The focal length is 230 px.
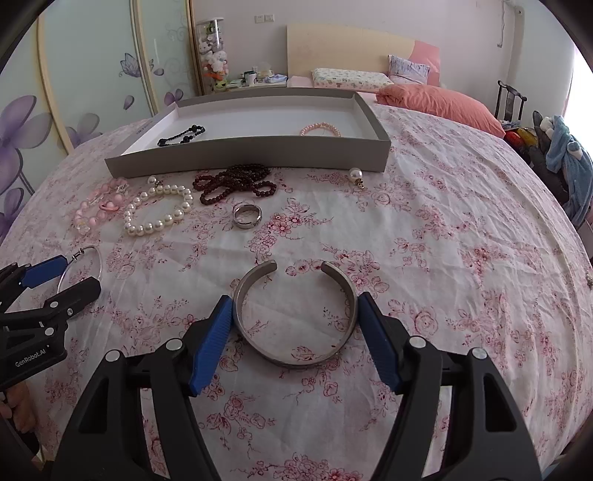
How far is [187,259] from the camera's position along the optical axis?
14.6cm

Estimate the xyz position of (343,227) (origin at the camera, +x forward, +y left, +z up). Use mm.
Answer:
(162, -34, 9)

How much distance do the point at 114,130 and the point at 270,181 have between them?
1.761 feet

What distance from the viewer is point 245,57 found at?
5.263 feet

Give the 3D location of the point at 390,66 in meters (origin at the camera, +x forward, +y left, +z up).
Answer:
(1.494, -0.852, 1.584)

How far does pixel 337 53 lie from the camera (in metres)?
1.524

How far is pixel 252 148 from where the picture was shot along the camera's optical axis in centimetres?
19.4

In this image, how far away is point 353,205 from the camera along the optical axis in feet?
0.582

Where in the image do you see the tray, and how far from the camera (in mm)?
(245,159), 204 mm

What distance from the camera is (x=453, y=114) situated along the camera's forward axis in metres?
0.821

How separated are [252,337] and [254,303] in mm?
21

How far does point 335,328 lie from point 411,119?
1.253ft

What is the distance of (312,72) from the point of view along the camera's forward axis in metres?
1.581

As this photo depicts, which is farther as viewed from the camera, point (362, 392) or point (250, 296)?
point (250, 296)

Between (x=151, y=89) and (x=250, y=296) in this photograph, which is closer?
(x=250, y=296)

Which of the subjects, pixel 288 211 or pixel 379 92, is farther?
pixel 379 92

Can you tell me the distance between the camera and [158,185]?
7.99 inches

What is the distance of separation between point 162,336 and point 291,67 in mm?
2236

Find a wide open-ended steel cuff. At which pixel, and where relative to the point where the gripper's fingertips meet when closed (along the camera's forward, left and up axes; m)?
[297,355], offset (-0.022, 0.001, -0.023)
